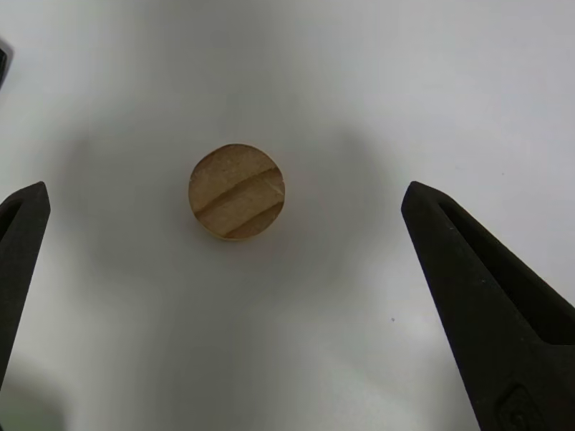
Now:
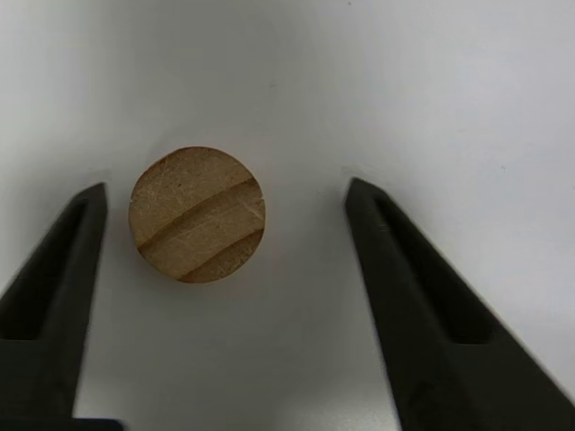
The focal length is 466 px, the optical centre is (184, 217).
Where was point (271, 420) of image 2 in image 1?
[293, 346]
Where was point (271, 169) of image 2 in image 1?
[292, 158]
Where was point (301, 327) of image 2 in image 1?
[315, 276]
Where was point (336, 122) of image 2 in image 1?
[342, 123]
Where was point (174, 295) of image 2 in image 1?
[219, 252]
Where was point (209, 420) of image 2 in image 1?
[245, 346]
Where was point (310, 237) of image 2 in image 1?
[322, 209]
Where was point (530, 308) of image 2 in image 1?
hidden
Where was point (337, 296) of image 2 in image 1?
[343, 253]
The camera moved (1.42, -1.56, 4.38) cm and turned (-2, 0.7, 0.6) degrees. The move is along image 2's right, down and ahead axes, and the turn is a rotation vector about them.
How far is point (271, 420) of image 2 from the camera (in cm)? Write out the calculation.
Match in image 1: (293, 346)
Lens distortion: small
Without the rotation = (293, 346) rotated by (2, -0.7, -0.6) degrees = (287, 327)
Shift in y = 327 - 420 = -93 px
Pixels from centre = 327 - 217 = 110 px
Depth = (focal length * move down - pixels from centre * move ahead) / shift = (466 * (-1.56) - 110 * 4.38) / (-93) = (-726.96 - 481.8) / (-93) = -1208.76 / (-93) = 13.0 cm
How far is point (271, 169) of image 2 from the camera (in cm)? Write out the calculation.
Match in image 1: (292, 158)
Lens distortion: small
Without the rotation = (292, 158) rotated by (2, -0.7, -0.6) degrees = (286, 140)
Shift in y = 140 - 169 = -29 px
Pixels from centre = 140 - 217 = -77 px
Depth = (focal length * move down - pixels from centre * move ahead) / shift = (466 * (-1.56) - (-77) * 4.38) / (-29) = (-726.96 - (-337.26)) / (-29) = -389.7 / (-29) = 13.4 cm
